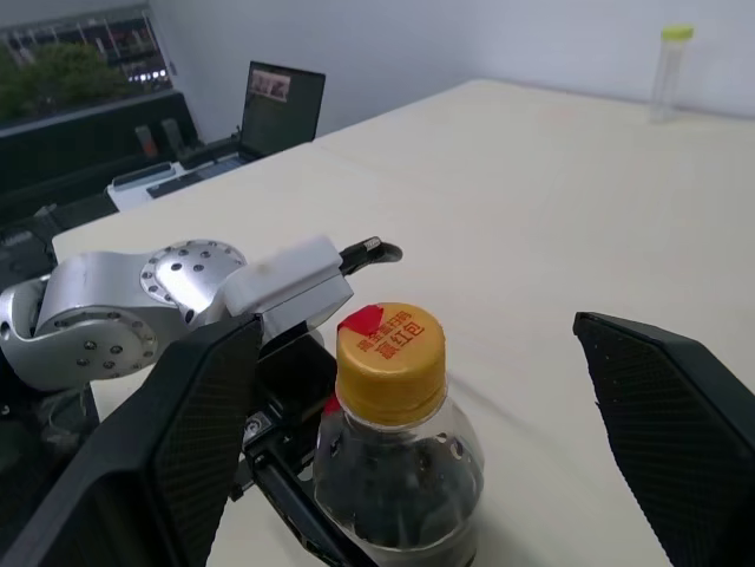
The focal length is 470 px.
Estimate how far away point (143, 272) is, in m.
0.246
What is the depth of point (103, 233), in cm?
60.8
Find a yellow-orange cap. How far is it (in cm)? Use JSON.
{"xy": [392, 362], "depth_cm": 11.2}
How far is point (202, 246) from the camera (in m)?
0.255
